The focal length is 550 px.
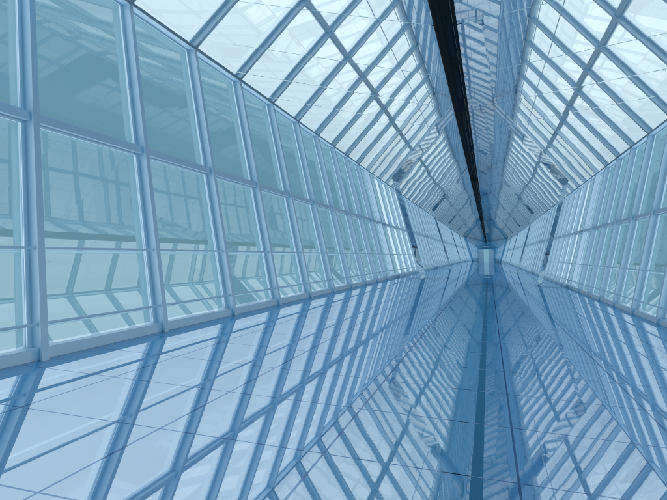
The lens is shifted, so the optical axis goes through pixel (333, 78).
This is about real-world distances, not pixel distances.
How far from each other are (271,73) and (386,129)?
13.2ft

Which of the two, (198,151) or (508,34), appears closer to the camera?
(508,34)

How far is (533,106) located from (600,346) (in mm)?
4318

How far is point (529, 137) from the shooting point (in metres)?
13.2

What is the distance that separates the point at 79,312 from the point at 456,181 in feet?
108

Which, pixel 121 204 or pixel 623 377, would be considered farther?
pixel 121 204

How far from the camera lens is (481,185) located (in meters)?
20.8

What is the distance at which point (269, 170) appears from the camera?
1290 inches

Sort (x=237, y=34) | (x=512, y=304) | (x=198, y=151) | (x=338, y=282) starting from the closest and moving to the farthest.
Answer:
(x=237, y=34)
(x=512, y=304)
(x=338, y=282)
(x=198, y=151)

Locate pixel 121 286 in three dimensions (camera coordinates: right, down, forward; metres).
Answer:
(-14.76, 14.48, 38.38)

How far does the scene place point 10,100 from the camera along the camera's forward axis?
4914 cm

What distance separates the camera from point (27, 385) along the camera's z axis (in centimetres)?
403

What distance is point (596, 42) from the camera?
7.48 m

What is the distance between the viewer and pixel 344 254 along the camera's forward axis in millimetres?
16186

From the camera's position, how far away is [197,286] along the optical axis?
33.3 m

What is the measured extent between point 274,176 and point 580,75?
25.2m

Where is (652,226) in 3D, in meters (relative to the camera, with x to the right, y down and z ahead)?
(7.33, 3.40, 12.66)

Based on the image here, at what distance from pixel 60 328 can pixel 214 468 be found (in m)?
45.5

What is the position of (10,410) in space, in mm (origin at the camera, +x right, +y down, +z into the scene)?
(-2020, 2080, 3452)

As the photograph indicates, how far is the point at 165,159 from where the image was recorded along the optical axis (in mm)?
8037

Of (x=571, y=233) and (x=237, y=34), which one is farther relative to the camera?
(x=571, y=233)

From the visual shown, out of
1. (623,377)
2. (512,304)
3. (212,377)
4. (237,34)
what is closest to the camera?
(212,377)

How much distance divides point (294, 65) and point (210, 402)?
6.28 m
